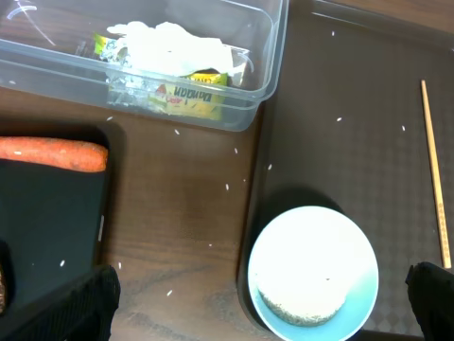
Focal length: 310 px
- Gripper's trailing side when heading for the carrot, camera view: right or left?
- Right
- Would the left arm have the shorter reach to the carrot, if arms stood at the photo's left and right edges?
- Yes
